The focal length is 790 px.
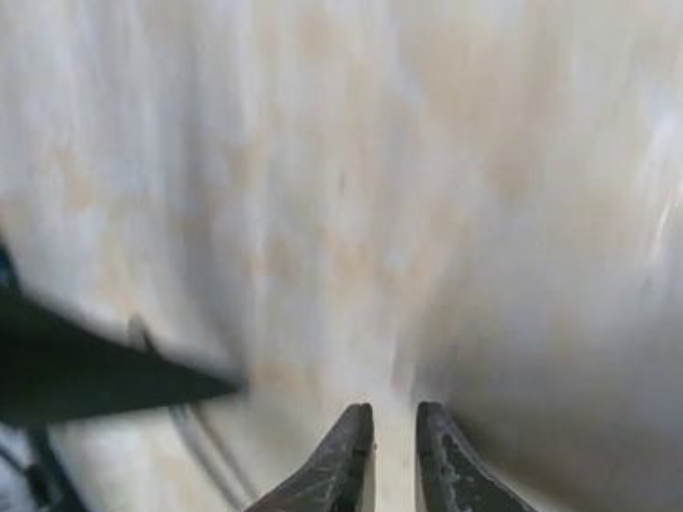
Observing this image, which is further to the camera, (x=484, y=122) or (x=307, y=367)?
(x=307, y=367)

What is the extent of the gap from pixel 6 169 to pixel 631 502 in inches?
14.72

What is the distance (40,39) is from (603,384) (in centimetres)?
25.5

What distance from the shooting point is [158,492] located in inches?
13.41

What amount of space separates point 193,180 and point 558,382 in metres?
0.128

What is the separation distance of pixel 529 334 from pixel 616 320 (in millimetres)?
18

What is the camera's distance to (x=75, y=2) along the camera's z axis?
0.254m

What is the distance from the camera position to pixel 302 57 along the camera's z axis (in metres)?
0.154

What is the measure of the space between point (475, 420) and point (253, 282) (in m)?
0.081

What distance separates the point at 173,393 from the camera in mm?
219

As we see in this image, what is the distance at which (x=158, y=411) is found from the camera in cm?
22.5

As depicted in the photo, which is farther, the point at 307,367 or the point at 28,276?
the point at 28,276

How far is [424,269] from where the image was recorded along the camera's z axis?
0.139 meters

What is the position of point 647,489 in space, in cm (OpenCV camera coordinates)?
(4.4, 3.3, 10.7)

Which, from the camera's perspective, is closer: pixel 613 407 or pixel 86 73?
pixel 613 407

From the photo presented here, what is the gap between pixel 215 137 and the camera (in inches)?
7.72

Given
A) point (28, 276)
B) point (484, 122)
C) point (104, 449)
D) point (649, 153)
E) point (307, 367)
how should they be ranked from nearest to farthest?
point (649, 153)
point (484, 122)
point (307, 367)
point (104, 449)
point (28, 276)

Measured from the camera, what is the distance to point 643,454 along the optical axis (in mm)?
106

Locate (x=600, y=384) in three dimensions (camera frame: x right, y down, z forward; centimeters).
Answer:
(3.8, 1.9, 11.0)

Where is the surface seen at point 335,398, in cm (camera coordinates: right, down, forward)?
(-0.1, 3.3, 18.1)

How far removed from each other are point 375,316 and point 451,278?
2.8cm

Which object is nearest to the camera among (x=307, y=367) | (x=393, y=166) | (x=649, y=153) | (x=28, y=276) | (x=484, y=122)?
(x=649, y=153)

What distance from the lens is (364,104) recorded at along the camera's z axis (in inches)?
5.54
